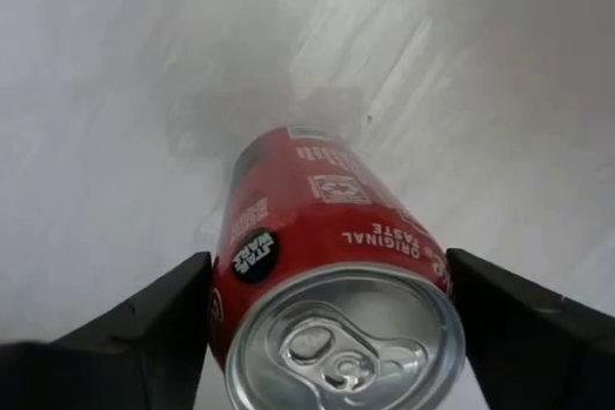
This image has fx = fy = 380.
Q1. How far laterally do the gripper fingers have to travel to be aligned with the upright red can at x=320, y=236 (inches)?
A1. left by 0.2 inches

